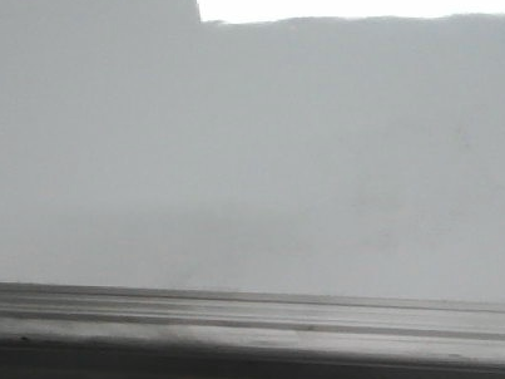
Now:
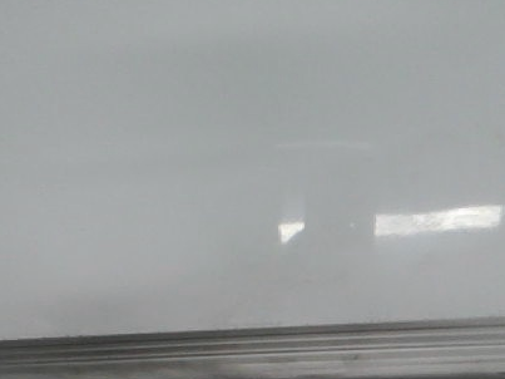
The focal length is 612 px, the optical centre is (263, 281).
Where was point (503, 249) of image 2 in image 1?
[458, 235]
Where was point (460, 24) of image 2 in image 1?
[430, 33]
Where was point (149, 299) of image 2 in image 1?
[109, 253]
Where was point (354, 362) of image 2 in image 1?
[307, 333]
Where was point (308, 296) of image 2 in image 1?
[269, 265]
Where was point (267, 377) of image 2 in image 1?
[217, 340]
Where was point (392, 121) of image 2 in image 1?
[364, 109]
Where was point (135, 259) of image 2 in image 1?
[102, 212]
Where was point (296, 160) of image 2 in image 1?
[272, 134]
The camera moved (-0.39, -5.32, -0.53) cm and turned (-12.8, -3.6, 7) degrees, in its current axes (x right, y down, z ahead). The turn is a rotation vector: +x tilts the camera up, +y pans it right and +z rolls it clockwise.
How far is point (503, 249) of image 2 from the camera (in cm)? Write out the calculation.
In image 1: (458, 235)
Lens distortion: small
Without the rotation = (458, 235) rotated by (12.8, 3.6, -7) degrees = (496, 62)
Shift in y = 62 - 249 = -187 px
Pixels from centre = 62 - 281 = -219 px
Depth = (focal length × move down - pixels from centre × move ahead) / shift = (612 × (-5.32) - (-219) × (-0.53)) / (-187) = (-3255.84 - 116.07) / (-187) = -3371.91 / (-187) = 18.0 cm
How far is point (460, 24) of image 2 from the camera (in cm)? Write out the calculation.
In image 1: (430, 33)
Lens distortion: small
Without the rotation = (430, 33) rotated by (12.8, 3.6, -7) degrees = (452, -178)
Shift in y = -178 - 24 = -202 px
Pixels from centre = -178 - 281 = -459 px
Depth = (focal length × move down - pixels from centre × move ahead) / shift = (612 × (-5.32) - (-459) × (-0.53)) / (-202) = (-3255.84 - 243.27) / (-202) = -3499.11 / (-202) = 17.3 cm
